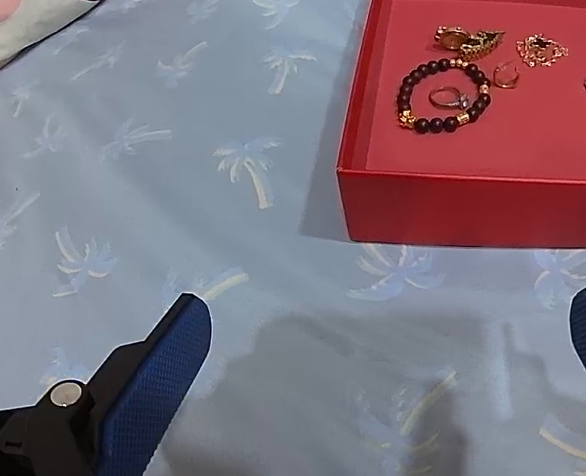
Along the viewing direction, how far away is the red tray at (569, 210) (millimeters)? The depth is 169 mm.
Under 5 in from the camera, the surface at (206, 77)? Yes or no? No.
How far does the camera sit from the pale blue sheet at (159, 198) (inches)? The depth is 10.2 in.
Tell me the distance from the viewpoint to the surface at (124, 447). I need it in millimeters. 75 mm, roughly.
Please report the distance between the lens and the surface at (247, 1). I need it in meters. It's about 0.368 m away.
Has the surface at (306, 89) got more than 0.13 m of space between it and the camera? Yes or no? Yes.
